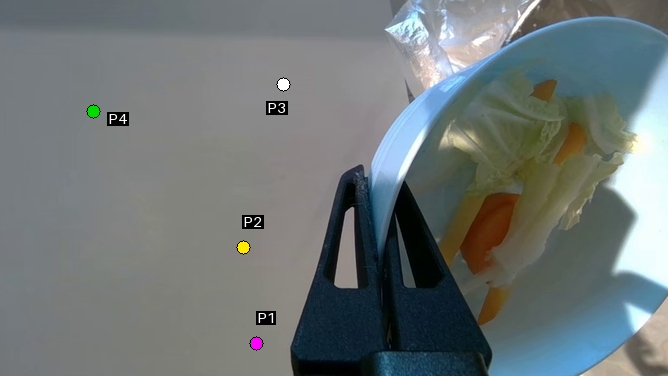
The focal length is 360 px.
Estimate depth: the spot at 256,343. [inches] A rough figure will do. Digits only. 10
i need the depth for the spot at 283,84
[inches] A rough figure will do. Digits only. 11
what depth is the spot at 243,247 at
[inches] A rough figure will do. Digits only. 10
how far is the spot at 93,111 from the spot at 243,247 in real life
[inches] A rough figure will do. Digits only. 6
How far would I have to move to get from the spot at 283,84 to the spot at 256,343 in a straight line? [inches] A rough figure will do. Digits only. 8
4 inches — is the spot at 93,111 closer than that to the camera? No.
